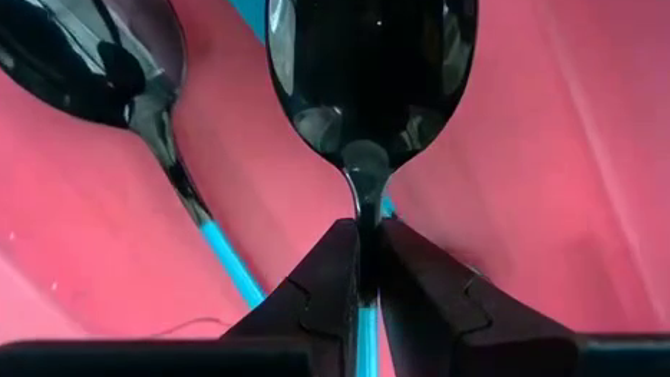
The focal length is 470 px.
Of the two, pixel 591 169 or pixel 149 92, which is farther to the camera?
pixel 591 169

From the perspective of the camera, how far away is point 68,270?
142 mm

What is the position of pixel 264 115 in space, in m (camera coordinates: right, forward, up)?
(-0.020, 0.131, 0.021)

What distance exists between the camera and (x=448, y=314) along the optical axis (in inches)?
2.65

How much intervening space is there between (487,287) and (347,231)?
3.4 centimetres

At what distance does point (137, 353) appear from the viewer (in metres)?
0.036

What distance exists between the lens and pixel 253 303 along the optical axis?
0.148m

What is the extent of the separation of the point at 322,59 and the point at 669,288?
15.8cm

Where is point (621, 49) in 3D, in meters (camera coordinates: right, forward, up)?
(0.084, 0.134, 0.041)

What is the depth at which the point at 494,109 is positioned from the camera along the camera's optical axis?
137mm

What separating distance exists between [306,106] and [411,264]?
3.6 cm

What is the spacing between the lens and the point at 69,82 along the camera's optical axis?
0.353 ft

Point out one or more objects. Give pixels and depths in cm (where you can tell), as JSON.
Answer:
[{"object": "black spoon", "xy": [370, 25], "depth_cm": 8.4}, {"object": "blue handle", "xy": [366, 330]}]

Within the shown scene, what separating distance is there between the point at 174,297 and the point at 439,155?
9.3 cm

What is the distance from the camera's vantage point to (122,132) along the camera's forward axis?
0.420 feet

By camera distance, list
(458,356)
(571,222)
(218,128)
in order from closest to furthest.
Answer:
(458,356) < (218,128) < (571,222)

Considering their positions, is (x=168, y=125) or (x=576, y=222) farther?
(x=576, y=222)

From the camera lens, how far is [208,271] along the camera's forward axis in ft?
0.480
